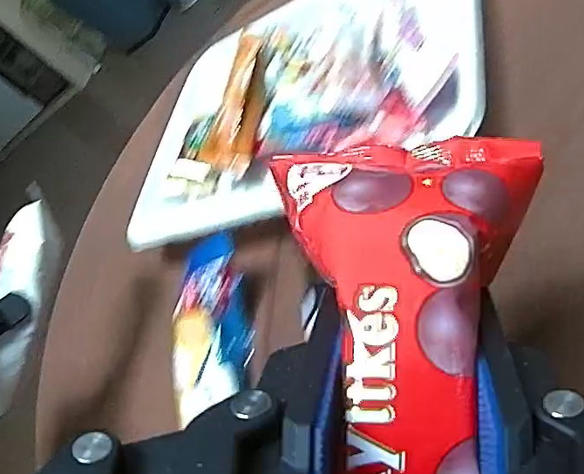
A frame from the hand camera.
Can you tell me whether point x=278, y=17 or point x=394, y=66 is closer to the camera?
Point x=394, y=66
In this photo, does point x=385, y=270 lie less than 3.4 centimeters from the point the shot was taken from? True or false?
False
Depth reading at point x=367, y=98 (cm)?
28.8 centimeters
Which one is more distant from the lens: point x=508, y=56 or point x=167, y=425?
Point x=167, y=425
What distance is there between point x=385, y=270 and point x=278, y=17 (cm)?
37.1 centimeters
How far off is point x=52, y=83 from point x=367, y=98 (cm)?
337.1 centimeters
